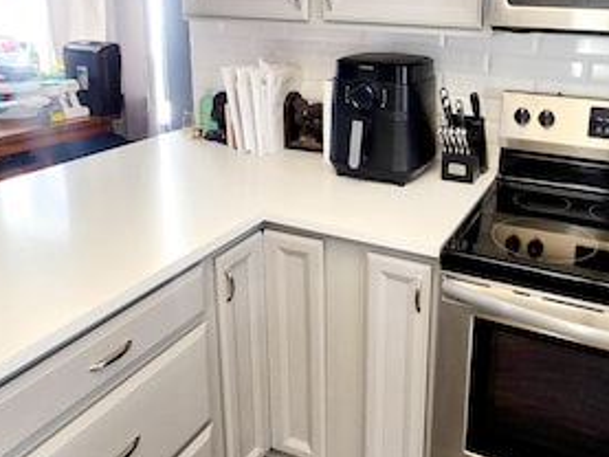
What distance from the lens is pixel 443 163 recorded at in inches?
70.2

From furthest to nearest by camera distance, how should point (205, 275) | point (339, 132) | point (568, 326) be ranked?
point (339, 132)
point (205, 275)
point (568, 326)

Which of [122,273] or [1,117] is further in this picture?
[1,117]

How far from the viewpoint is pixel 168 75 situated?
8.10 ft

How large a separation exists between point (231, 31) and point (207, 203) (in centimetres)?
89

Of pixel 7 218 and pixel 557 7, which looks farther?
pixel 7 218

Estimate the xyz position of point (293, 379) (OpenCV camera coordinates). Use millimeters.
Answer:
(-15, 421, 1805)

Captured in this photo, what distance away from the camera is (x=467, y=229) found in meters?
1.46

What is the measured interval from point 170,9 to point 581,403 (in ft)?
6.39

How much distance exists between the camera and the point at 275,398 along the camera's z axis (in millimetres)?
1860

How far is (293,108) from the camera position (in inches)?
84.6

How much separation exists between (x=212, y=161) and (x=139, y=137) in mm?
1529

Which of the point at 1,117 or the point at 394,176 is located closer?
the point at 394,176

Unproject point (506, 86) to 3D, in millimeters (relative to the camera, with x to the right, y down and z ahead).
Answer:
(624, -436, 1770)

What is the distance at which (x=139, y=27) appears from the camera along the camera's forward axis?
3.25 meters

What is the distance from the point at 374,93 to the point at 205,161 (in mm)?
653

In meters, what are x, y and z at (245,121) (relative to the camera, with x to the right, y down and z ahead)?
(-0.18, -0.37, 2.11)

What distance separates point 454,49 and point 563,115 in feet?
1.37

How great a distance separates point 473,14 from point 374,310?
2.64 ft

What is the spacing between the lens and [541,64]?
66.6 inches

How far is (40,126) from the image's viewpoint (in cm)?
321

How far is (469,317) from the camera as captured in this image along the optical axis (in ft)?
4.44

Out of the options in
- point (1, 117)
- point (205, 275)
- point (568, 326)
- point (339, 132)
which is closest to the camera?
point (568, 326)
